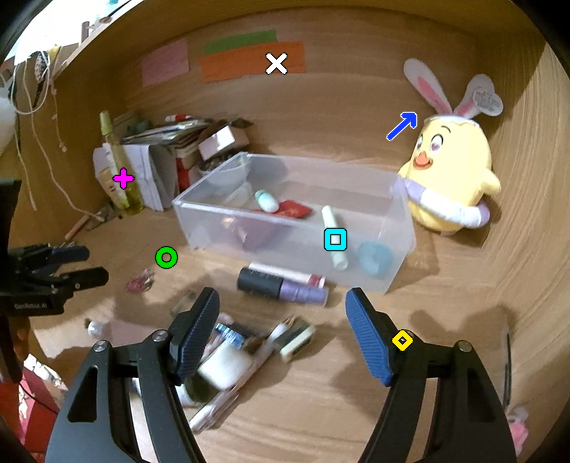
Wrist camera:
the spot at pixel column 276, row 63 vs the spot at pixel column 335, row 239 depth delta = 4.5 inches
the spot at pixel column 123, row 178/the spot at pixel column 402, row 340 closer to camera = The spot at pixel column 402, row 340
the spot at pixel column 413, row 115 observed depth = 11.4 inches
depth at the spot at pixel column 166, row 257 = 10.8 inches
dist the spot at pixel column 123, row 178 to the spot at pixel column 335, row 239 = 15.3 inches
